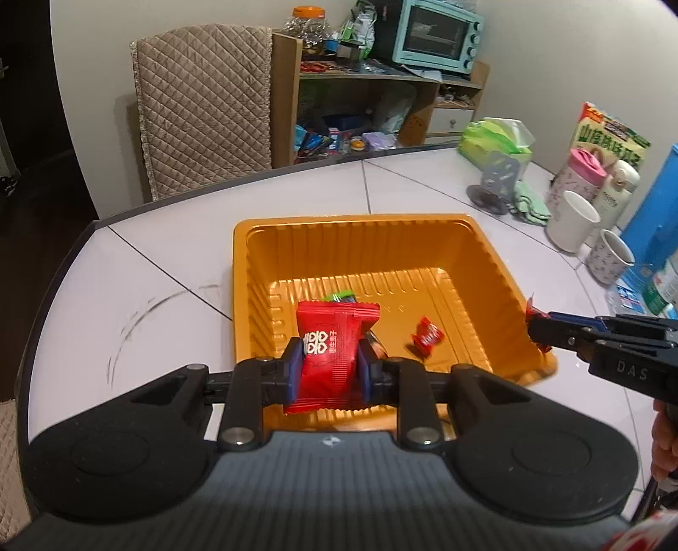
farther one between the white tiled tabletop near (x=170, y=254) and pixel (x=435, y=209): pixel (x=435, y=209)
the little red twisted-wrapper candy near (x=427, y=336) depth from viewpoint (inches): 12
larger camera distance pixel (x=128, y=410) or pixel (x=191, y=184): pixel (x=191, y=184)
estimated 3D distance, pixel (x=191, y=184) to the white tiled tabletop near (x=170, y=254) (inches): 29
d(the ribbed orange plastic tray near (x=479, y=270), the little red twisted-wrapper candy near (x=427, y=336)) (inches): 4
